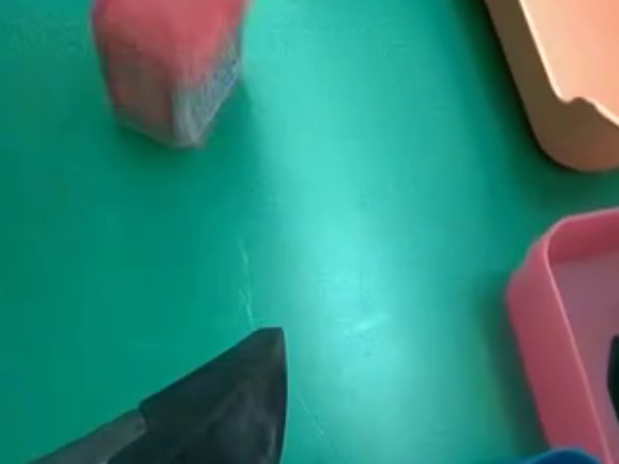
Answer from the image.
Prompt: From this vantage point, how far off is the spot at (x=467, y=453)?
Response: Approximately 29 cm.

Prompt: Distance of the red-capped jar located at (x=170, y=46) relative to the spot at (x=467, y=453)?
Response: Approximately 23 cm.

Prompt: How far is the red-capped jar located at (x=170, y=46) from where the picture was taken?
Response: Approximately 25 cm.

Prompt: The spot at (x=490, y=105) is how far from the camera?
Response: Approximately 35 cm.

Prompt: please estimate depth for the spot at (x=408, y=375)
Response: Approximately 30 cm.

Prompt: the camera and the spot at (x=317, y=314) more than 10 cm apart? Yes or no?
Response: Yes.

